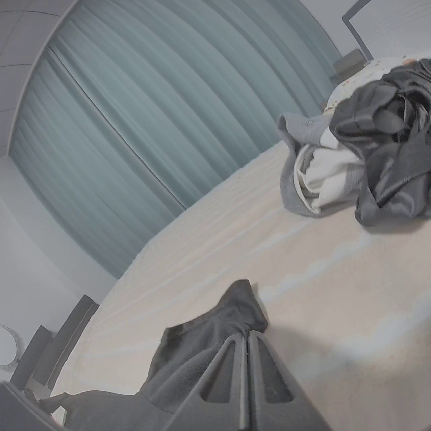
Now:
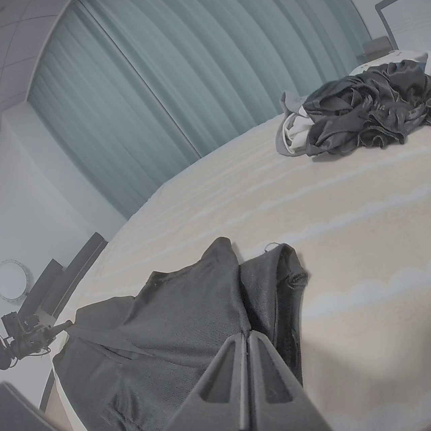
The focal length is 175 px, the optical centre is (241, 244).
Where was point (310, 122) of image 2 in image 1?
[352, 158]
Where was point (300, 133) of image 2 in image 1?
[330, 178]
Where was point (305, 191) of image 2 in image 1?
[392, 327]
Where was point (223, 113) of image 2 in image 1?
[203, 159]
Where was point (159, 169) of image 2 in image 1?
[144, 224]
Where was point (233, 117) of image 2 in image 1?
[214, 162]
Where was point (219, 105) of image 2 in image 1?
[198, 152]
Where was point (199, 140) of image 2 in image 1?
[181, 191]
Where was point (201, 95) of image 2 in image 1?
[178, 143]
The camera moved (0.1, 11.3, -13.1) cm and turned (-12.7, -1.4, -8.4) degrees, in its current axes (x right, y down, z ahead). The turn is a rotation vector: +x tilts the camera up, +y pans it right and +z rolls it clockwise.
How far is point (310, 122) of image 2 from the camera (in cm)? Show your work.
In image 1: (352, 158)
Lens distortion: too large to triangulate
Estimated depth ~ 24.3 cm
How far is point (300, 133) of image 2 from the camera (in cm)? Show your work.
In image 1: (330, 178)
Lens distortion: too large to triangulate
Estimated depth ~ 27.3 cm
